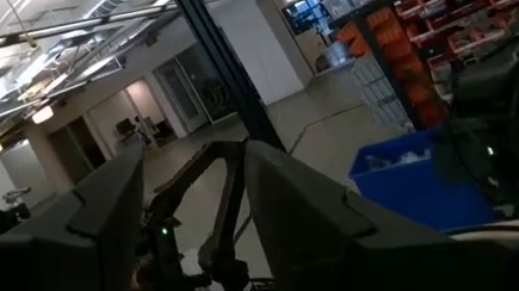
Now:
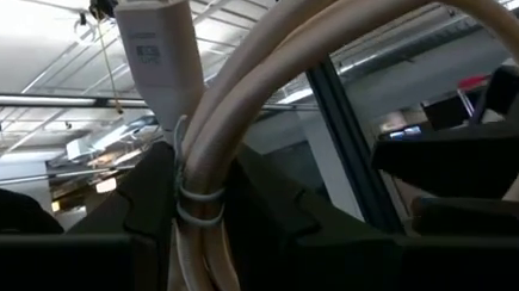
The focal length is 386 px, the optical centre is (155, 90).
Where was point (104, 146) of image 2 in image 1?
[30, 78]
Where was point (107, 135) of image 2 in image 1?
[29, 67]
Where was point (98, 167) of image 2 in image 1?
[29, 100]
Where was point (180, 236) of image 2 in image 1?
moved
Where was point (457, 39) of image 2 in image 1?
out of view
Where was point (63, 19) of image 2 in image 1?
out of view
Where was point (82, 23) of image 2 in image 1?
out of view
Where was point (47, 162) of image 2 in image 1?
out of view
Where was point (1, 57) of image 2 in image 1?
out of view
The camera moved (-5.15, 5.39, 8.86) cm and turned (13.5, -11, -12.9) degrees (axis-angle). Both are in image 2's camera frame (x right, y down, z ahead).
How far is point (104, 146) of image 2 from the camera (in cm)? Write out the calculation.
Match in image 1: (30, 78)
Lens distortion: small
Corrected for the turn = (30, 78) rotated by (-13.5, 11, 12.9) degrees = (102, 149)
Parallax in y = 149 − 146 = 3 px, too small to triangulate
Depth ≈ 540.6 cm
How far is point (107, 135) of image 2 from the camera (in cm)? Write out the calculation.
Match in image 1: (29, 67)
Lens distortion: small
Corrected for the turn = (29, 67) rotated by (-13.5, 11, 12.9) degrees = (104, 139)
Parallax in y = 139 − 135 = 4 px, too small to triangulate
Depth ≈ 541.1 cm
